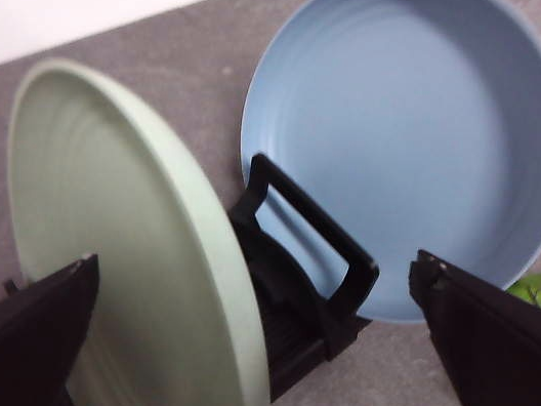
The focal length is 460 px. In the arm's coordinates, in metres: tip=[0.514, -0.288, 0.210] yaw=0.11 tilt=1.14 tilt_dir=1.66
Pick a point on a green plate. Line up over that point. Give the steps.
Green plate: at (122, 240)
Where the gripper would land: (260, 307)
Gap right in the image ~ -0.055 m
Gap up in the image ~ 0.049 m
Image right, in the arm's axes = (cos(yaw), sin(yaw)) = (cos(0.11), sin(0.11)) = (0.994, 0.110)
Image up, in the arm's axes = (-sin(yaw), cos(yaw)) = (-0.110, 0.994)
Move = gap right * image right + gap up * image up = -0.055 * (0.994, 0.110) + 0.049 * (-0.110, 0.994) = (-0.060, 0.043) m
Target = tip + move = (0.514, -0.288) + (-0.060, 0.043) = (0.454, -0.245) m
Length of the move = sqrt((-0.060)**2 + 0.043**2) = 0.074 m
Lined up before the move (within 0.02 m)? 0.074 >= 0.02, so no
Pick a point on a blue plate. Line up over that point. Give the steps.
Blue plate: at (414, 132)
Where the gripper would land: (260, 307)
Gap right in the image ~ 0.093 m
Gap up in the image ~ 0.142 m
Image right, in the arm's axes = (cos(yaw), sin(yaw)) = (cos(0.11), sin(0.11)) = (0.994, 0.110)
Image up, in the arm's axes = (-sin(yaw), cos(yaw)) = (-0.110, 0.994)
Move = gap right * image right + gap up * image up = 0.093 * (0.994, 0.110) + 0.142 * (-0.110, 0.994) = (0.077, 0.151) m
Target = tip + move = (0.514, -0.288) + (0.077, 0.151) = (0.591, -0.137) m
Length of the move = sqrt(0.077**2 + 0.151**2) = 0.169 m
Lined up before the move (within 0.02 m)? 0.169 >= 0.02, so no
